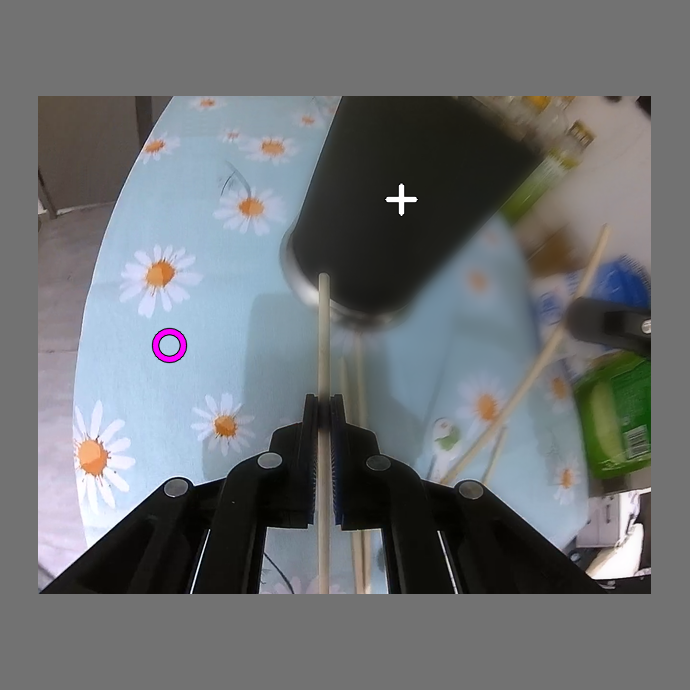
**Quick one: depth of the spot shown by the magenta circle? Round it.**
Approx. 17 cm.

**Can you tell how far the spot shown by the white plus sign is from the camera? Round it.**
Approx. 12 cm.

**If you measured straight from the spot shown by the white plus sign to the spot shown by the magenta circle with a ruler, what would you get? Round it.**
Approx. 16 cm.

